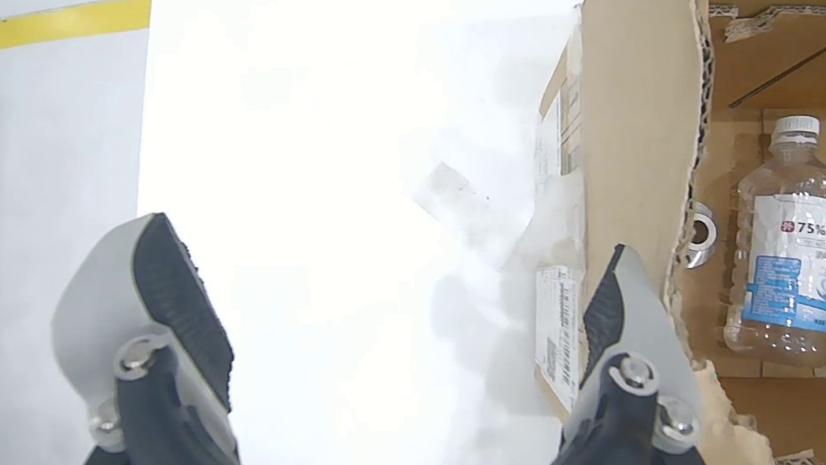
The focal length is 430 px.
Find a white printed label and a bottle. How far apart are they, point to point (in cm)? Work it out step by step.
White printed label: at (794, 254), depth ≈ 28.2 cm
Bottle: at (790, 209), depth ≈ 28.6 cm
Offset in the image plane ≈ 3.2 cm
Depth offset = 28.6 - 28.2 = 0.4 cm
Distance = sqrt(offset in the image plane^2 + depth offset^2) = sqrt(3.2^2 + 0.4^2) = 3.2 cm
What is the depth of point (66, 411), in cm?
107.3
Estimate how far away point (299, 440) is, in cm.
38.6
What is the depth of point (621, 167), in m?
0.16
